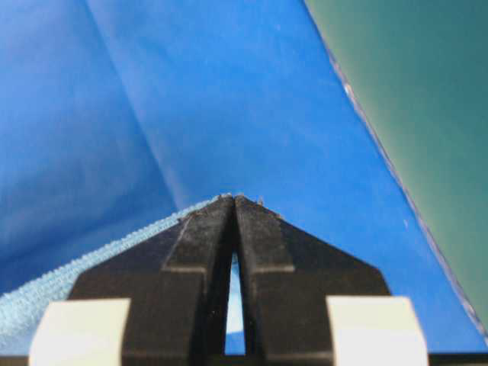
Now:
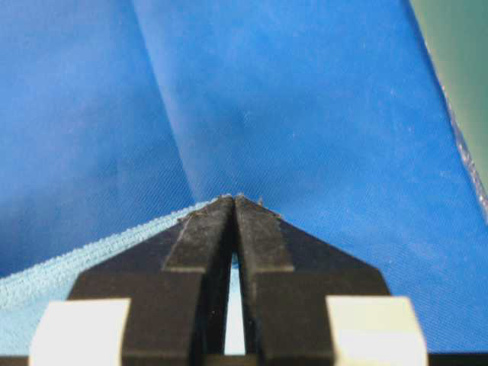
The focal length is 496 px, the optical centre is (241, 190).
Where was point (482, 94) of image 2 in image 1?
[344, 22]
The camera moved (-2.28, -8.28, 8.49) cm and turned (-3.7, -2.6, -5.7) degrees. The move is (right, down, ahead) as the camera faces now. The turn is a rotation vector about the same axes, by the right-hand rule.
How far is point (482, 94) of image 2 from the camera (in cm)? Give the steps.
Match in image 1: (344, 22)
Lens distortion: small
Without the rotation = (344, 22) rotated by (3.7, 2.6, 5.7) degrees = (389, -4)
Parallax in y = -4 - 94 = -98 px
Pixels from centre = -4 - 190 = -194 px
Depth = (focal length × move down - pixels from centre × move ahead) / parallax = (496 × (-8.28) - (-194) × 8.49) / (-98) = (-4106.88 - (-1647.06)) / (-98) = -2459.82 / (-98) = 25.1 cm
